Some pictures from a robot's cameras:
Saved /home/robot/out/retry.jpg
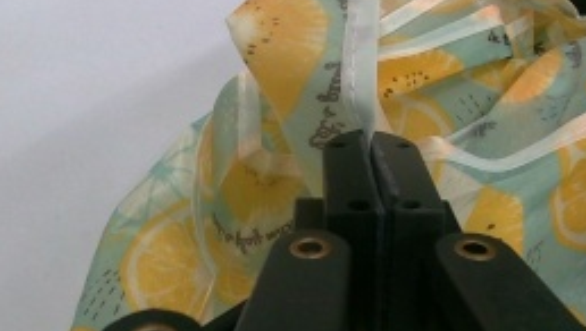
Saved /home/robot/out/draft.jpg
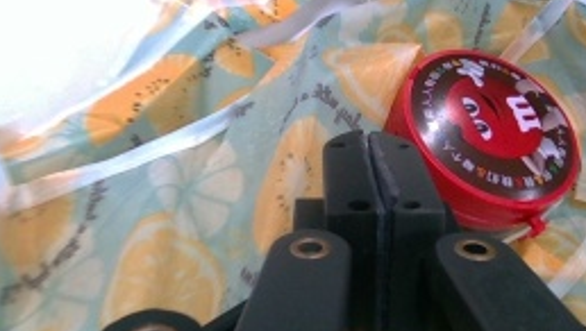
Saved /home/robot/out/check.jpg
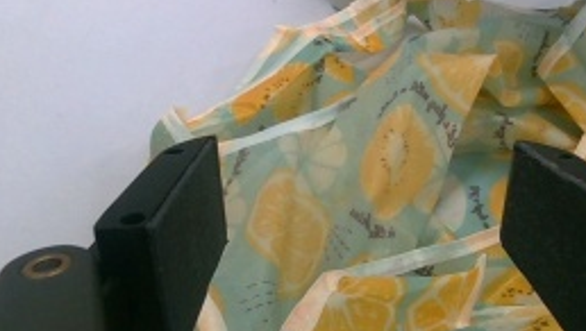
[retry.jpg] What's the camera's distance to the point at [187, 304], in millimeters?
159 mm
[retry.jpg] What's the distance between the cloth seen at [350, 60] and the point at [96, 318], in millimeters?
109 mm
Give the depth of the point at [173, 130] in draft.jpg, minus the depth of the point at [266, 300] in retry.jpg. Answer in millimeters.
115 mm
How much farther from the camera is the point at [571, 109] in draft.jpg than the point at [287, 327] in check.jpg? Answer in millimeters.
71 mm
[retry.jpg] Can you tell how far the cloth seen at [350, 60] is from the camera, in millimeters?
143 mm
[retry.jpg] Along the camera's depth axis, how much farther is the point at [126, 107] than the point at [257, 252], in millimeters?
71 mm
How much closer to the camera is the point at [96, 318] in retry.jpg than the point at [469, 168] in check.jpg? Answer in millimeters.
112 mm
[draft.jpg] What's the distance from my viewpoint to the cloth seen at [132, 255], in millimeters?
142 mm
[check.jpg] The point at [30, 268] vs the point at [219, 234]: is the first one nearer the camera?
yes
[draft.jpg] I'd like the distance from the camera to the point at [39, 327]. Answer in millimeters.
144 mm
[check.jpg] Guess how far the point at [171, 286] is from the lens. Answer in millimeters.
81 mm
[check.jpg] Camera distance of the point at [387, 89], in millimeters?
216 mm
